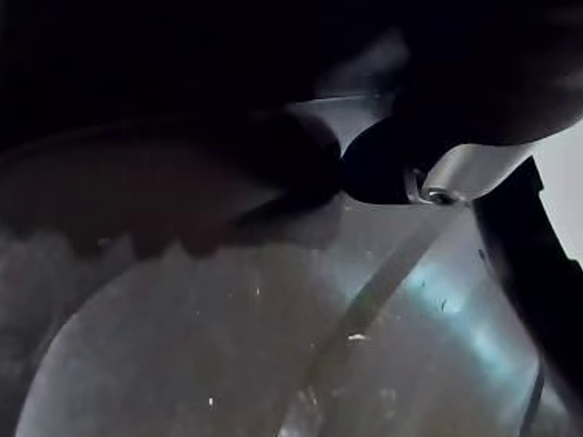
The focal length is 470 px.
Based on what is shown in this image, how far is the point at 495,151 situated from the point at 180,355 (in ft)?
0.218

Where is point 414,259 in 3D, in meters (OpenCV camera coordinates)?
(0.034, 0.012, 0.136)

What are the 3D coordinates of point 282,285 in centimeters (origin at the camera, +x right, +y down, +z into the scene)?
(-0.2, 1.5, 10.3)

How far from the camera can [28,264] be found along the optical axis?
0.220 ft

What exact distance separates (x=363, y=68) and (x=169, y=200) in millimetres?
47

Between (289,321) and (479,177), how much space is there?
0.159 ft

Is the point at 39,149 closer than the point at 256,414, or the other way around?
the point at 39,149

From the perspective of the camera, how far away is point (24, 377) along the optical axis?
0.209 feet

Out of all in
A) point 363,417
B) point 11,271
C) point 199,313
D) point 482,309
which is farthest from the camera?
point 482,309

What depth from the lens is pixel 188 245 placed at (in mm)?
87

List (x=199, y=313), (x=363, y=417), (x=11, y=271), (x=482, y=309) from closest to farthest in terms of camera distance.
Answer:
(x=11, y=271) → (x=199, y=313) → (x=363, y=417) → (x=482, y=309)

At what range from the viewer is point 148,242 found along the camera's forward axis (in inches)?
3.20

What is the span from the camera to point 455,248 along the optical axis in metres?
0.152

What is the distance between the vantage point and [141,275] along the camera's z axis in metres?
0.079

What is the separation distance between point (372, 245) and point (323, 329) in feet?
0.091

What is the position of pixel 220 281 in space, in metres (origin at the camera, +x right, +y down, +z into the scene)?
(-0.014, 0.012, 0.091)

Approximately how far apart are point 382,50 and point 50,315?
74mm

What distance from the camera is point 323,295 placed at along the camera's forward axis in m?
0.111

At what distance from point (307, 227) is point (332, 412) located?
0.042 meters

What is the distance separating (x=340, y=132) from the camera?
0.356ft

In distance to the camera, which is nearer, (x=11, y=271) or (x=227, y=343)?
(x=11, y=271)

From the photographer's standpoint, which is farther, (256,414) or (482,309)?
(482,309)

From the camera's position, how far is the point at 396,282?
129mm
